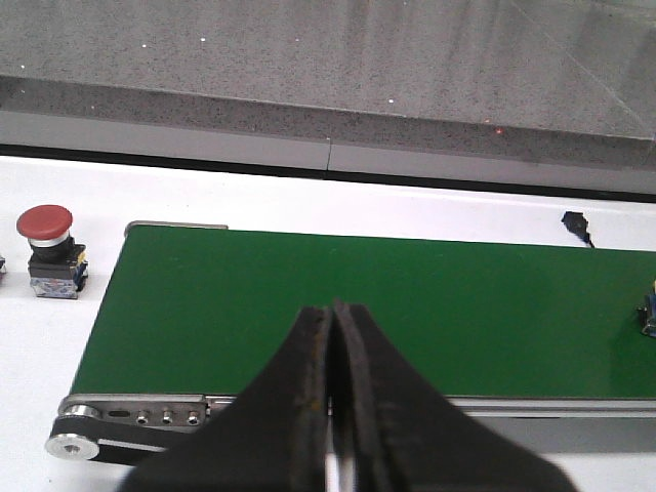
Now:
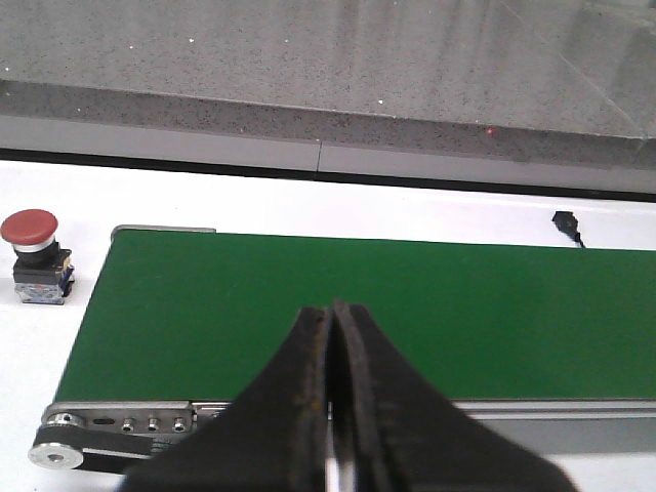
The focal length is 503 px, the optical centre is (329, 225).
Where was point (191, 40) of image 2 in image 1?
[202, 39]
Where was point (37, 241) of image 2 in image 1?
[52, 236]
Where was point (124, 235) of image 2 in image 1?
[138, 231]
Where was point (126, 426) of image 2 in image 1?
[141, 419]
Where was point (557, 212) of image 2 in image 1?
[566, 213]
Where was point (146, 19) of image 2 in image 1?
[158, 19]
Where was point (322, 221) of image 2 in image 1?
[332, 220]
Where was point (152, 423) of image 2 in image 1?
[166, 416]
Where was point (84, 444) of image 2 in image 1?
[100, 435]
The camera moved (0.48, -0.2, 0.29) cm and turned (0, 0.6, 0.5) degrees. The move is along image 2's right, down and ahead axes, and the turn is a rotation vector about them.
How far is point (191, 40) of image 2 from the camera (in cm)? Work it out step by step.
Match in image 1: (202, 39)
Lens distortion: small
Without the rotation = (202, 39) rotated by (0, -0.6, -0.5) degrees = (195, 40)
Shift in x = 195 − 191 = 4 px, too small to triangulate
Depth by eye ≈ 64.8 cm
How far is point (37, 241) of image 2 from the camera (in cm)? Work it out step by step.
Match in image 1: (52, 236)
Lens distortion: small
Without the rotation = (52, 236) rotated by (0, -0.6, -0.5) degrees = (45, 239)
Shift in x = 45 − 37 = 8 px, too small to triangulate
Depth by eye ≈ 38.1 cm
